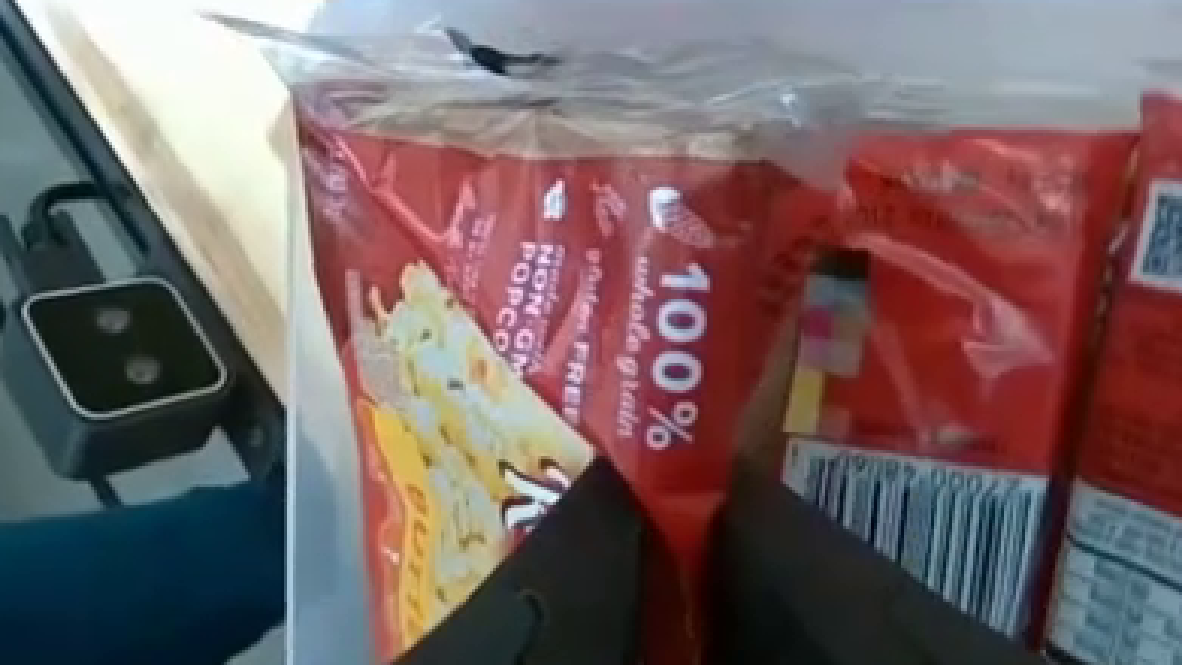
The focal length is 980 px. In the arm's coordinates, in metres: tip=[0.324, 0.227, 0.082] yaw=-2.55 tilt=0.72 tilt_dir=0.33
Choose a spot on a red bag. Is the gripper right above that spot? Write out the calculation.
Red bag: at (500, 433)
Where the gripper would land: (820, 421)
Error right in the image ≈ -0.016 m
Error up in the image ≈ 0.006 m
Image right, in the arm's axes = (cos(yaw), sin(yaw)) = (cos(-2.55), sin(-2.55)) = (-0.830, -0.558)
Image up, in the arm's axes = (-sin(yaw), cos(yaw)) = (0.558, -0.830)
Move = error right * image right + error up * image up = -0.016 * (-0.830, -0.558) + 0.006 * (0.558, -0.830) = (0.017, 0.004) m
Target = tip + move = (0.324, 0.227) + (0.017, 0.004) = (0.341, 0.231) m
Distance to move = sqrt(0.017^2 + 0.004^2) = 0.017 m
Lined up (within 0.02 m)? 0.017 < 0.02, so yes
